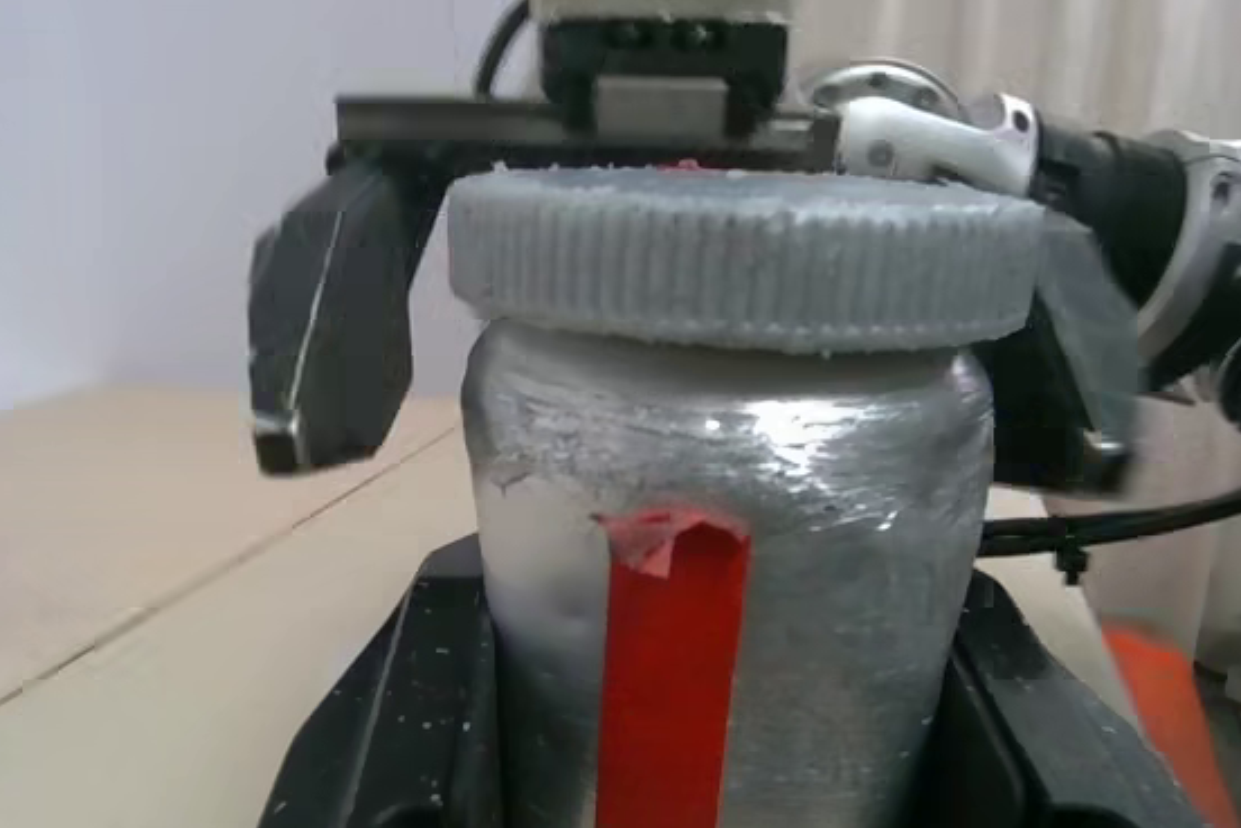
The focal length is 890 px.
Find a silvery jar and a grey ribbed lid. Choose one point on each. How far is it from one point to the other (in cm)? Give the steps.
Silvery jar: pixel (781, 635), depth: about 6.1 cm
Grey ribbed lid: pixel (747, 250), depth: about 5.4 cm
Offset across the image: about 2.5 cm
Depth offset = 6.1 - 5.4 = 0.7 cm
Straight-line distance = sqrt(offset across the image^2 + depth offset^2) = sqrt(2.5^2 + 0.7^2) = 2.6 cm
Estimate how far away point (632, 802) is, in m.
0.07
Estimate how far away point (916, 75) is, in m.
0.21
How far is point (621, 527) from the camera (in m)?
0.06
